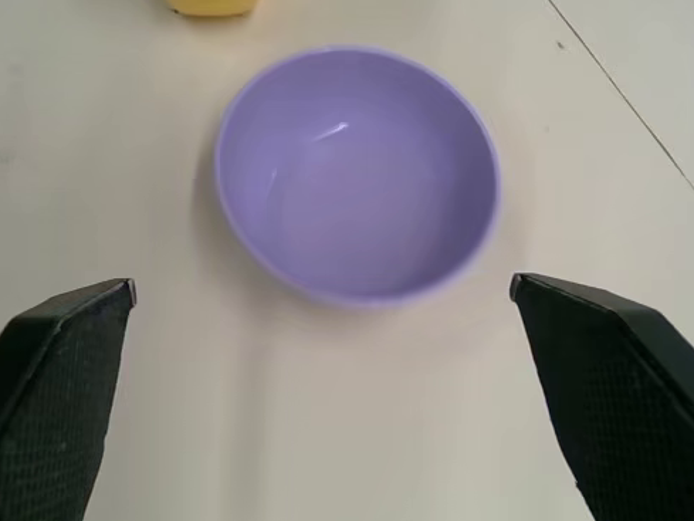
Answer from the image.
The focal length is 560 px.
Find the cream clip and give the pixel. cream clip not visible
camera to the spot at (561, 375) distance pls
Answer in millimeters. 91 mm
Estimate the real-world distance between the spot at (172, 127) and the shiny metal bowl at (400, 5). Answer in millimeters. not in this picture
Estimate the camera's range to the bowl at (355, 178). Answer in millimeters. 283 mm
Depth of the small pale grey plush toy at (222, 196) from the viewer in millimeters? no small pale grey plush toy in this image
